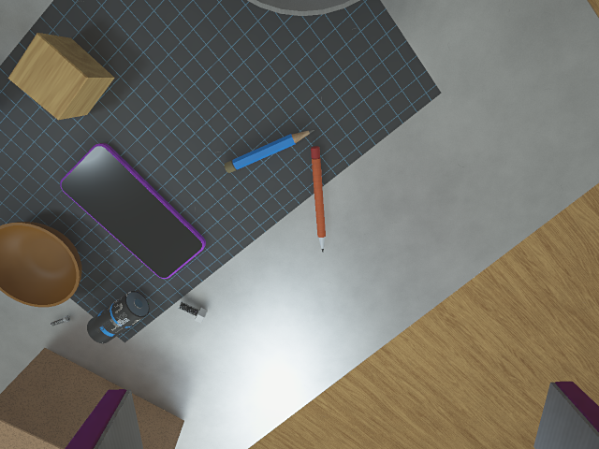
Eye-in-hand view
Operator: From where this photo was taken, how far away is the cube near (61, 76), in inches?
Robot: around 11.8 in
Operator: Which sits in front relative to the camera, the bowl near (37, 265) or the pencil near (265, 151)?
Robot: the pencil
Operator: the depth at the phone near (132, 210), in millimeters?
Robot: around 381 mm
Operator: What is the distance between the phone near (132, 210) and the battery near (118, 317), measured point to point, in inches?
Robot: around 4.7 in
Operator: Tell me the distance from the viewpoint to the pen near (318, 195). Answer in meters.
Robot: around 0.372 m
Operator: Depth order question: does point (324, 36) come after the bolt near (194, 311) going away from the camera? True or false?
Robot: false
